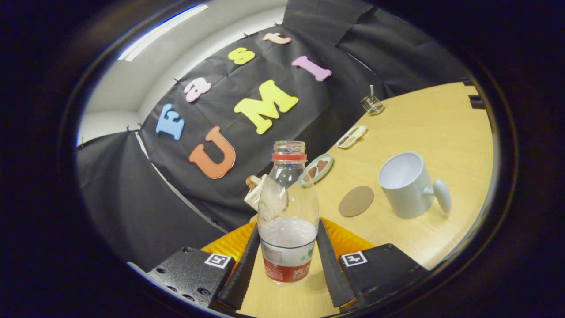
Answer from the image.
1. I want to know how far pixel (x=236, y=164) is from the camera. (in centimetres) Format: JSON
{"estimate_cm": 84.3}
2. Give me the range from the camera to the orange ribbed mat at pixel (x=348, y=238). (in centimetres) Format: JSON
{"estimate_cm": 9.0}
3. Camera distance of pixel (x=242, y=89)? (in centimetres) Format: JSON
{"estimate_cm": 82.3}
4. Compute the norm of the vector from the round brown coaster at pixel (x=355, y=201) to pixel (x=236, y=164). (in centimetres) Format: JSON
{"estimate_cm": 72.1}
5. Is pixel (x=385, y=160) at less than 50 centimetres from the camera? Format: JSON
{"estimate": true}
